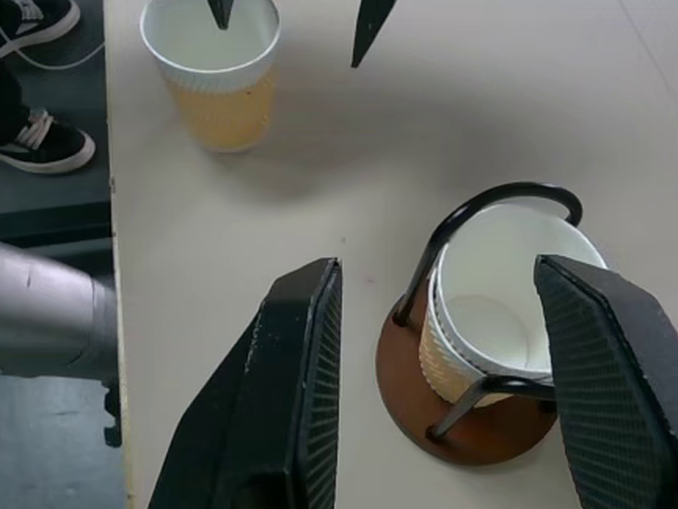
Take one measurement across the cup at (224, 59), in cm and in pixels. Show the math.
Physical size ≈ 6.5 cm
Opposite edges: (168, 87), (278, 34)
Size in the image = √((278 − 168)² + (87 − 34)²) = 122 px
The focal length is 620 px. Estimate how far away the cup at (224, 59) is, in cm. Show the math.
Distance = focal length × physical size / size in the image = 620 × 6.5 / 122 = 33.0 cm
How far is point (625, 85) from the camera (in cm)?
44.8
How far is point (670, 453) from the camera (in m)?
0.060
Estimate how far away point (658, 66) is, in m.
0.461
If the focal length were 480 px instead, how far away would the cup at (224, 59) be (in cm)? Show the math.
Distance = focal length × physical size / size in the image = 480 × 6.5 / 122 = 25.6 cm
